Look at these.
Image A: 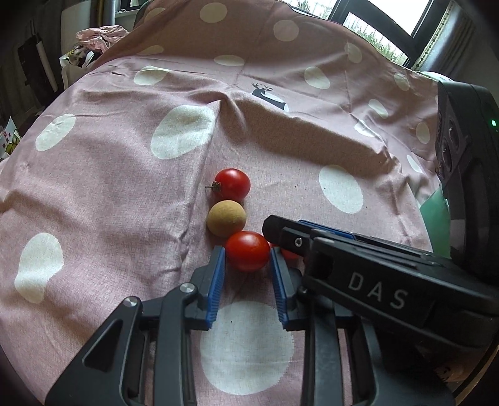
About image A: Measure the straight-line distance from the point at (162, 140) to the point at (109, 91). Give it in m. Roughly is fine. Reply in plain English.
I get 0.16m.
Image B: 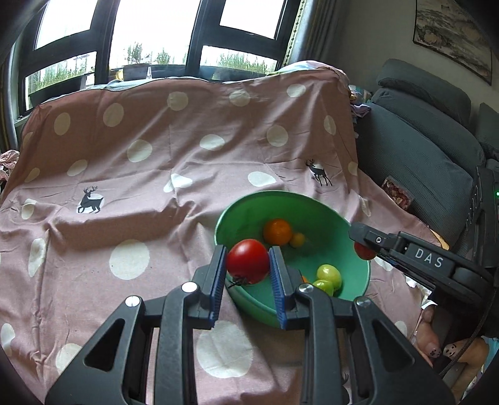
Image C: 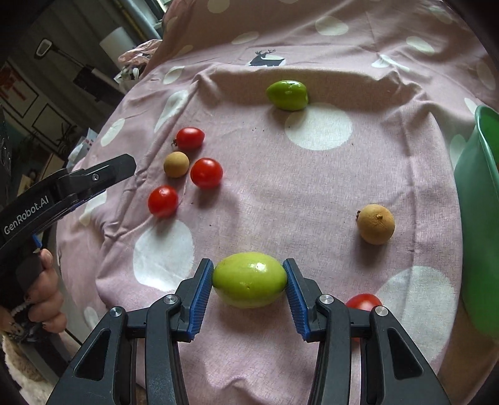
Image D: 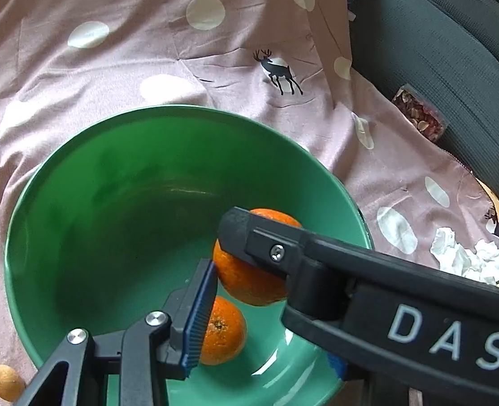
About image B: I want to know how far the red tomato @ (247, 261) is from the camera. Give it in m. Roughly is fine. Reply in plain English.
About 0.11m.
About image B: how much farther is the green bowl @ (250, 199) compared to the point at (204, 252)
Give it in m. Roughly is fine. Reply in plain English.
Roughly 0.04m.
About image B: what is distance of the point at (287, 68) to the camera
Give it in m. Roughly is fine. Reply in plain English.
Roughly 0.65m.
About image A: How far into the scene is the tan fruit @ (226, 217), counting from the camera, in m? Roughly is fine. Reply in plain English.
Looks like 0.13m.
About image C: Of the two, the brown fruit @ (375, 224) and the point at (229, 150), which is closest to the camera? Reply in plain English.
the brown fruit @ (375, 224)
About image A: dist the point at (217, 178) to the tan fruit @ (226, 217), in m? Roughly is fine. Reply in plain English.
About 0.03m apart.
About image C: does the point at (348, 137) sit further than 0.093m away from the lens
Yes.
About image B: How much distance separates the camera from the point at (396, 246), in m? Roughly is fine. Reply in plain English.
It's roughly 0.10m from the lens.
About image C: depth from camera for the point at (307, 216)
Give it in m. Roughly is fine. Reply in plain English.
Approximately 0.14m.
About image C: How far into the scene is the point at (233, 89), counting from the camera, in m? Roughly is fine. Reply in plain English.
The point at (233, 89) sits about 0.20m away.
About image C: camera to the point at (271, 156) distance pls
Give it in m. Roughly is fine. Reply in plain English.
It's 0.17m away.
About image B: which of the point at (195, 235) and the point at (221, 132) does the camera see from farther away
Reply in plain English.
The point at (221, 132) is the farther one.
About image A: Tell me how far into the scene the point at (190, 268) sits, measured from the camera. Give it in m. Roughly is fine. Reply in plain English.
It's 0.10m away.
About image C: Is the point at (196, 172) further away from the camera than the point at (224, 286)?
Yes.
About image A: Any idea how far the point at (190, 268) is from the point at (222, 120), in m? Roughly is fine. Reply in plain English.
Close to 0.15m.
